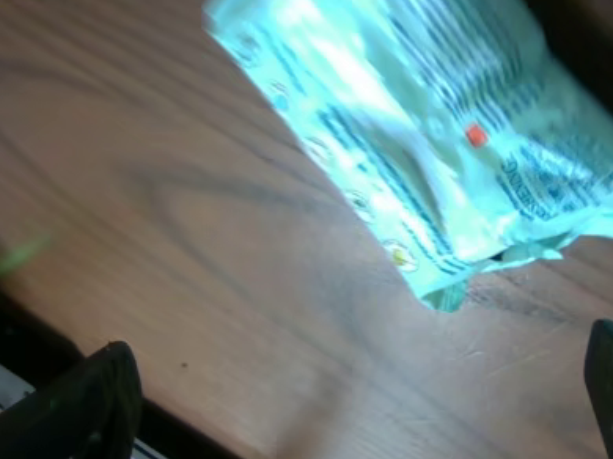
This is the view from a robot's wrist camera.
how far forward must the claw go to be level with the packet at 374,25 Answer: 0.052 m
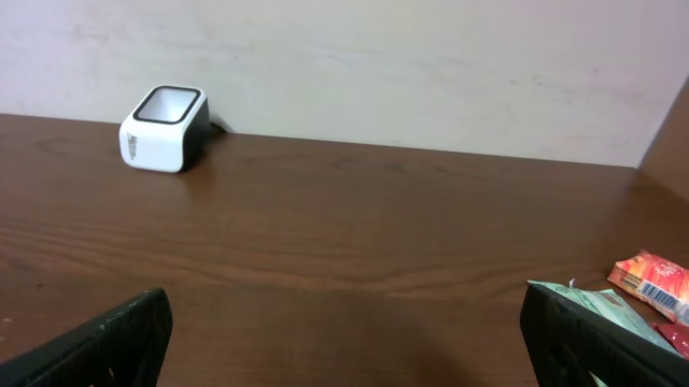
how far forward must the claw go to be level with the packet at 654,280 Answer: 0.200 m
